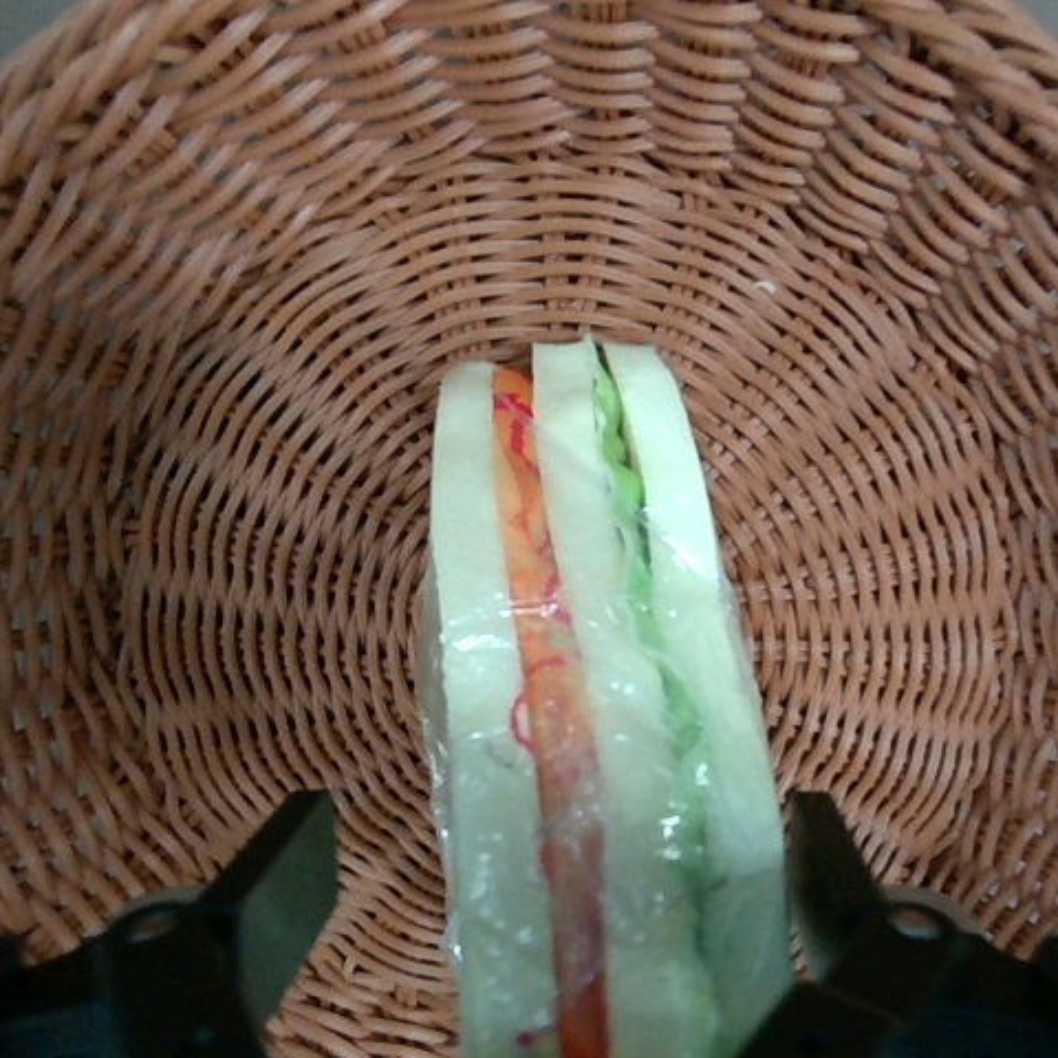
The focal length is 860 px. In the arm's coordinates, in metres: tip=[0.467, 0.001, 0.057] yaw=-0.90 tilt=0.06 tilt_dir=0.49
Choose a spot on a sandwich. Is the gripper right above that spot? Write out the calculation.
Sandwich: at (583, 748)
Going straight down, the gripper lands at: (568, 814)
Offset right in the picture ≈ 0.004 m
Offset up in the picture ≈ 0.025 m
Picture right, in the arm's axes = (cos(yaw), sin(yaw)) = (cos(-0.90), sin(-0.90)) = (0.622, -0.783)
Picture up, in the arm's axes = (-sin(yaw), cos(yaw)) = (0.783, 0.622)
Move = offset right × picture right + offset up × picture up = 0.004 × (0.622, -0.783) + 0.025 × (0.783, 0.622) = (0.022, 0.012) m
New position = tip + move = (0.467, 0.001) + (0.022, 0.012) = (0.489, 0.013) m
Length of the move = √(0.022² + 0.012²) = 0.025 m
Lined up (within 0.02 m)? 0.025 ≥ 0.02, so no
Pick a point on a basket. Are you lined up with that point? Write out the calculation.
Basket: at (981, 552)
Going straight down, the gripper lands at: (568, 814)
Offset right in the picture ≈ 0.094 m
Offset up in the picture ≈ 0.045 m
Picture right, in the arm's axes = (cos(yaw), sin(yaw)) = (cos(-0.90), sin(-0.90)) = (0.622, -0.783)
Picture up, in the arm's axes = (-sin(yaw), cos(yaw)) = (0.783, 0.622)
Move = offset right × picture right + offset up × picture up = 0.094 × (0.622, -0.783) + 0.045 × (0.783, 0.622) = (0.094, -0.046) m
New position = tip + move = (0.467, 0.001) + (0.094, -0.046) = (0.561, -0.045) m
Length of the move = √(0.094² + (-0.046)²) = 0.105 m
Lined up (within 0.02 m)? 0.105 ≥ 0.02, so no
